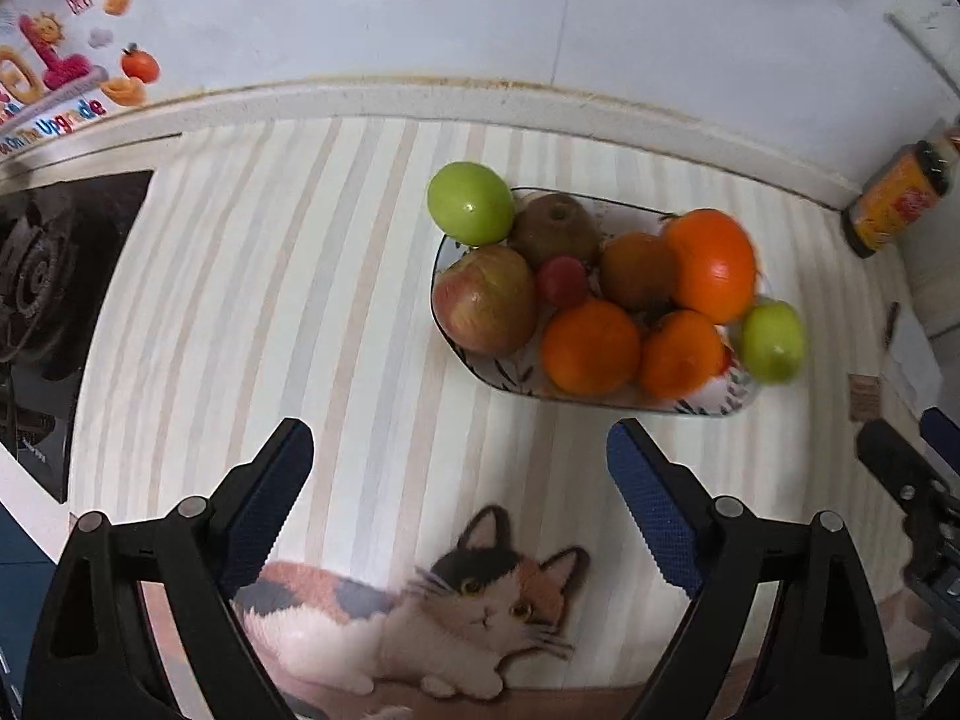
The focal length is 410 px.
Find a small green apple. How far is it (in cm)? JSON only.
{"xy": [472, 203], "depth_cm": 24.1}
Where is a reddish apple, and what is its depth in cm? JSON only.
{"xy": [486, 296], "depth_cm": 22.1}
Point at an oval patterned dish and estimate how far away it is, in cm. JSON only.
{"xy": [726, 395], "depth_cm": 24.6}
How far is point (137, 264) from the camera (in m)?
0.320
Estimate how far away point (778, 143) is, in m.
0.290
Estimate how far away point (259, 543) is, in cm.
7.4
